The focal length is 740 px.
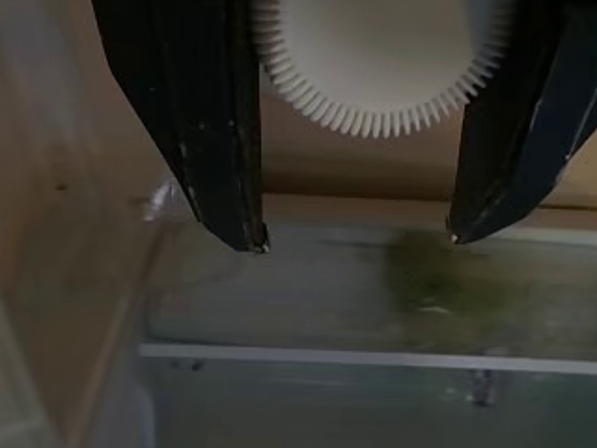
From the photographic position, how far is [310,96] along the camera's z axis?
0.085 m

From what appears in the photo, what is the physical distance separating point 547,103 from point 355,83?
2.0 cm

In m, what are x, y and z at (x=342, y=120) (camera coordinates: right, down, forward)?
(0.005, -0.011, 0.087)

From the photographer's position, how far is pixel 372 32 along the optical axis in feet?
0.265

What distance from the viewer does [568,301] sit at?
2.081 feet

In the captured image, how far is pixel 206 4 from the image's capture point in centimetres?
7.1

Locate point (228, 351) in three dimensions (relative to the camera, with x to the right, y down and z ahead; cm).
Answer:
(-5.1, 9.4, 53.1)

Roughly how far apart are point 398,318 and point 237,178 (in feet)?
1.692

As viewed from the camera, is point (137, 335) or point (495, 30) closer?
point (495, 30)

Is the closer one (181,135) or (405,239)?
(181,135)

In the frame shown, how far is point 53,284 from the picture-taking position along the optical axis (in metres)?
0.408

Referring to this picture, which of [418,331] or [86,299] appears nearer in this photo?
[86,299]

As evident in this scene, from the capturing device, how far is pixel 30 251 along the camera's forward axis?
0.430 m

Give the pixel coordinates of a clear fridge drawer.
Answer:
(413,404)

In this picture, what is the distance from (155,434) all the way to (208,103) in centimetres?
52.9

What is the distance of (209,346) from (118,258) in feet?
0.390

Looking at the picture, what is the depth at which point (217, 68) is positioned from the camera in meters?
0.077

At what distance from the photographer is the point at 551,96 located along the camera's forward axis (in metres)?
0.079
